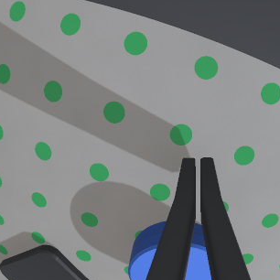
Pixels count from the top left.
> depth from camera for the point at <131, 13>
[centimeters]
10.1
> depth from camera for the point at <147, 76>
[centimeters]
11.0
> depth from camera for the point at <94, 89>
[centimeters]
11.5
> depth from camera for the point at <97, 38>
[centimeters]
10.7
